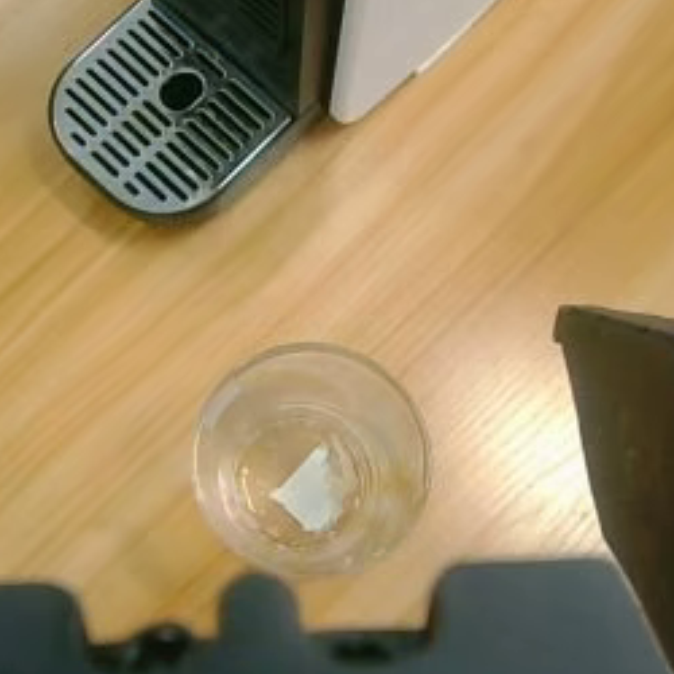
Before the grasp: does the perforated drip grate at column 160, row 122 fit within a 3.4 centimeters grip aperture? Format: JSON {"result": false}
